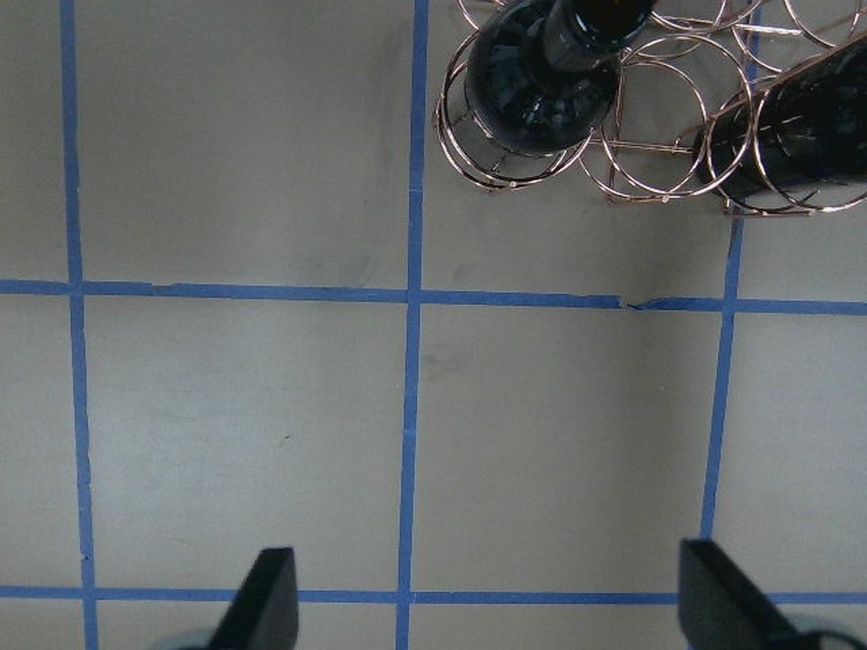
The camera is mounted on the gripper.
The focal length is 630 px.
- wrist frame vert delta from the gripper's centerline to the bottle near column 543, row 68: 6 inches up
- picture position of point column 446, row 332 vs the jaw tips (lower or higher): higher
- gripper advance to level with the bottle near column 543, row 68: 4 inches
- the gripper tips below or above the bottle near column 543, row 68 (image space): below
